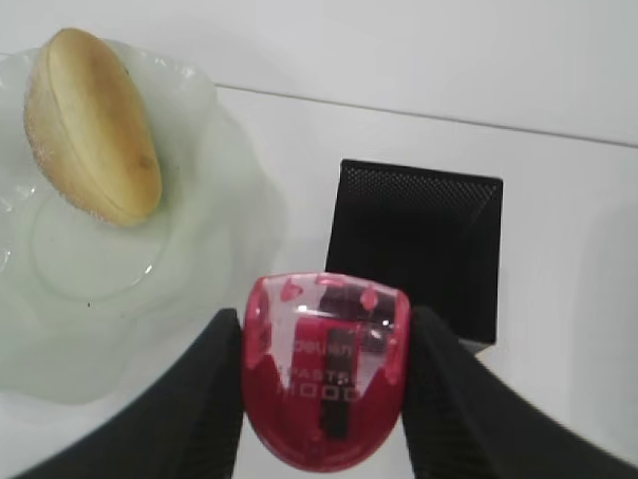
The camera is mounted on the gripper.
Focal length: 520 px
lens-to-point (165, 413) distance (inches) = 3
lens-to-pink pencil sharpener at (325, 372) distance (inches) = 4
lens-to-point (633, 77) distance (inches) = 14
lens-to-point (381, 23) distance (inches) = 15
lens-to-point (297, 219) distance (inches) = 13
